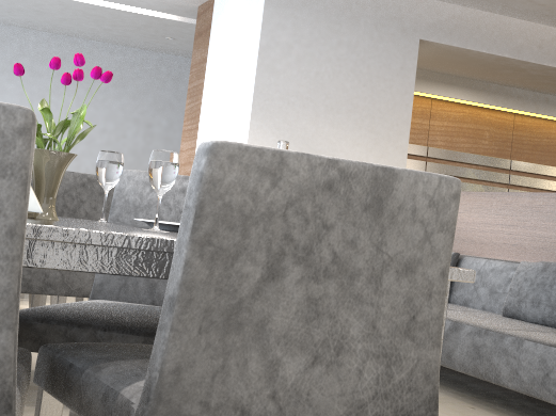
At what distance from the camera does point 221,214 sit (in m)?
1.12

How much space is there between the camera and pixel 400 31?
692 centimetres

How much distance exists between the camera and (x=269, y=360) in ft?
3.83

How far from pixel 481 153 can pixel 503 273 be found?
385 cm

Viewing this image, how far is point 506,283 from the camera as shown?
195 inches

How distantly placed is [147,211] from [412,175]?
1107 millimetres

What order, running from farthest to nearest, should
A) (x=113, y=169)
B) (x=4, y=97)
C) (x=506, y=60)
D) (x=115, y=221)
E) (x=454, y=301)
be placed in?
(x=4, y=97)
(x=506, y=60)
(x=454, y=301)
(x=115, y=221)
(x=113, y=169)

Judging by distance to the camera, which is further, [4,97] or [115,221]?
[4,97]

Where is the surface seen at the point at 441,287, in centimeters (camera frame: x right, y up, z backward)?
(22, -11, -127)

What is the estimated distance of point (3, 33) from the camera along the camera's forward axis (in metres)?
10.3

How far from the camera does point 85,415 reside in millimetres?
1278

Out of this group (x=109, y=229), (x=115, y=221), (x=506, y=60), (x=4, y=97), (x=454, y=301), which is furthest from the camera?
(x=4, y=97)

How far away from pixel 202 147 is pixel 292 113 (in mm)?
5556

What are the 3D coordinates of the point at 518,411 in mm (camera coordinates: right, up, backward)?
(1027, -867, -4056)

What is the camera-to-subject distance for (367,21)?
6822 millimetres

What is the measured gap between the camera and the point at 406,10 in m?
6.93

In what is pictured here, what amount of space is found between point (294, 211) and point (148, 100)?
32.5 feet

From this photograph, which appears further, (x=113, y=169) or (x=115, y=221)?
(x=115, y=221)

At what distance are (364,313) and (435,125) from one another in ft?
24.5

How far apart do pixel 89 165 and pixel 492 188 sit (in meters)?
4.55

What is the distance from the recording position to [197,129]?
7762 mm

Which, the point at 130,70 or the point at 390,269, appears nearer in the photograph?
the point at 390,269

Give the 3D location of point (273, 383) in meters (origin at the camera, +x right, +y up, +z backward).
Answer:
(0.00, -0.21, -1.17)
